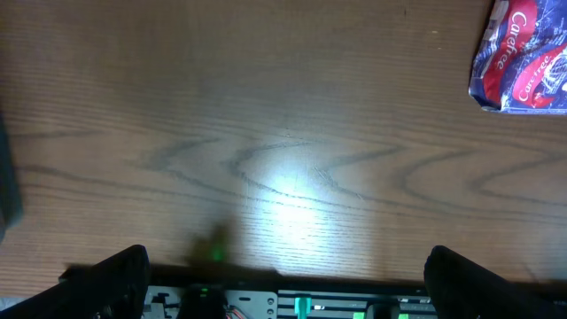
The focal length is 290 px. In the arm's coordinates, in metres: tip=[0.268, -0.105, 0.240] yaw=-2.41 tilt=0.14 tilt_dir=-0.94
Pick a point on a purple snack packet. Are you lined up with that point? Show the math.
Purple snack packet: at (518, 78)
Spot straight below the gripper: (282, 121)
Error right in the image ≈ 0.237 m
Error up in the image ≈ 0.051 m
Image right, in the arm's axes = (cos(yaw), sin(yaw)) = (cos(-2.41), sin(-2.41)) = (-0.744, -0.668)
Image up, in the arm's axes = (-sin(yaw), cos(yaw)) = (0.668, -0.744)
Move = error right * image right + error up * image up = 0.237 * (-0.744, -0.668) + 0.051 * (0.668, -0.744) = (-0.142, -0.196) m
Goal = tip + move = (0.268, -0.105) + (-0.142, -0.196) = (0.126, -0.301) m
Distance to move = sqrt((-0.142)^2 + (-0.196)^2) = 0.242 m
Lined up (within 0.02 m)? 0.242 >= 0.02, so no
